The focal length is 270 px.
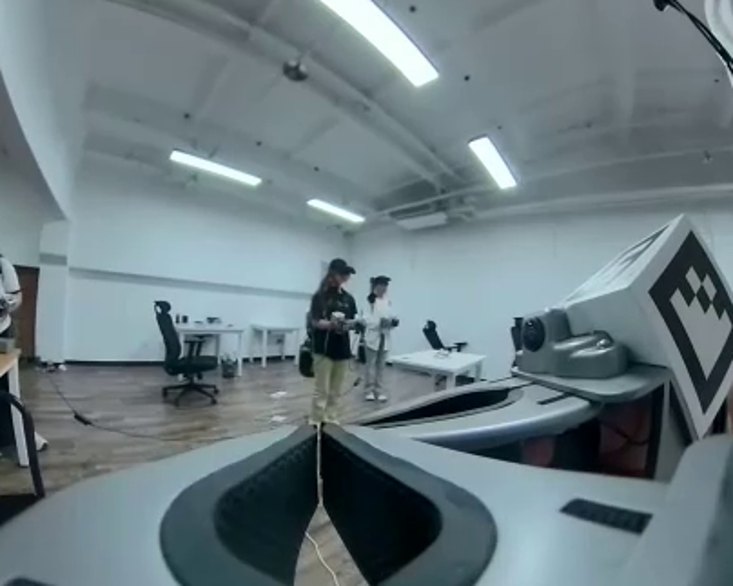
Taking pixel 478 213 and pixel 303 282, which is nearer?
pixel 478 213

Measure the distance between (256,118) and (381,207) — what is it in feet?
9.910

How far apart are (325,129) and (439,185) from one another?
2.217 m

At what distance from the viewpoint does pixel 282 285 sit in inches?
214.57

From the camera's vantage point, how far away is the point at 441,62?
2369mm

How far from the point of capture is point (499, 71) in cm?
242.9

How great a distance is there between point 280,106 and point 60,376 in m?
4.446

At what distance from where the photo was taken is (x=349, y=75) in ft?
8.071

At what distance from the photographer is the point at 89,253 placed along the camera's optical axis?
2786 millimetres

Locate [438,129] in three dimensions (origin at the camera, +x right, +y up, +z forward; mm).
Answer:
(1025, 2171, 3419)

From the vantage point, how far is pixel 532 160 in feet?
13.106

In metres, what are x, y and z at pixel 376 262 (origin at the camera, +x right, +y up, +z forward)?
(0.232, 0.686, 6.162)

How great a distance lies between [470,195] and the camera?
14.532 ft

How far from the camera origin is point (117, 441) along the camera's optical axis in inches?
55.82

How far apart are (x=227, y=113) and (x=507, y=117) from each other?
11.596ft

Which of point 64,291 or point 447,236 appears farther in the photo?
point 447,236

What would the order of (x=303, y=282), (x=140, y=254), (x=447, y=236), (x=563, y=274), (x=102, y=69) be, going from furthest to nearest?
(x=303, y=282) → (x=447, y=236) → (x=563, y=274) → (x=140, y=254) → (x=102, y=69)

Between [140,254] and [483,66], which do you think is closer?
[483,66]

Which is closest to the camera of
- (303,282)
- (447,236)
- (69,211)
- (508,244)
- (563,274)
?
(69,211)

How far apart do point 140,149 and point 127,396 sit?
11.412 ft

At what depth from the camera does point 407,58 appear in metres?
1.577

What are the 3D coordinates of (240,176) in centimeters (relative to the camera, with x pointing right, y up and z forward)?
(-163.9, 157.5, 324.6)

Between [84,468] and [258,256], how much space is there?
443.9cm
